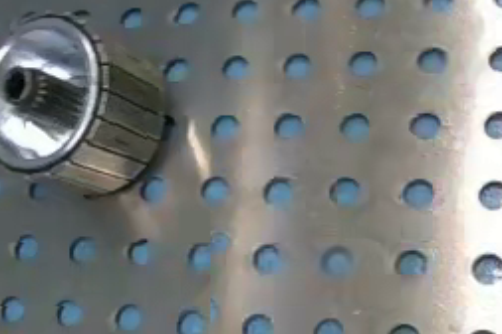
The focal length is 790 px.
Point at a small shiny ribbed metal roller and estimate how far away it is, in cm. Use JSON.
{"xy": [70, 104], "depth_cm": 17.1}
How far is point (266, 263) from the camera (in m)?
0.172
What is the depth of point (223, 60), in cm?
18.6
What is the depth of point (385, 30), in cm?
17.5
